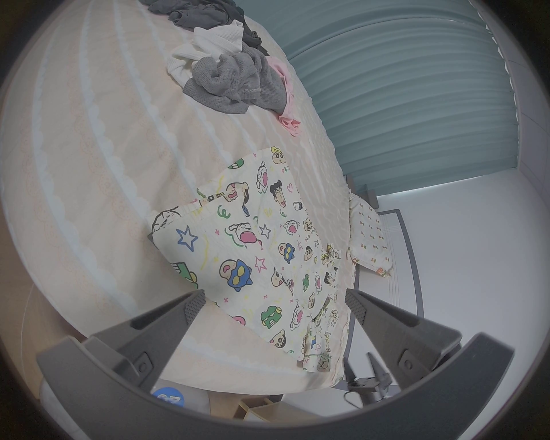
**How far is the spot at pixel <248, 112> from me, looking through this camera? Answer in inches.**
11.8 inches

**How far away from the viewer does the spot at pixel <241, 310> sit? Answer in inches.**
7.8 inches

**I'd like the distance from the camera to the spot at pixel <337, 98>. Answer in inches.**
40.5 inches

**Please report the distance between the lens and the spot at pixel <178, 173>. Answer in inches.**
6.6 inches

**Given the spot at pixel <295, 151> and the spot at pixel <209, 100>, return the one farther from the camera.**
The spot at pixel <295, 151>

**How much distance separates the camera from the spot at pixel <198, 190>? Answer in inches.**
7.4 inches

**What's the spatial distance between the spot at pixel <209, 100> and the spot at pixel <198, 190>? Answer in inches.**
6.6 inches

**The spot at pixel <178, 173> is how far from the spot at pixel <241, 310>? Answer in inches.**
8.3 inches

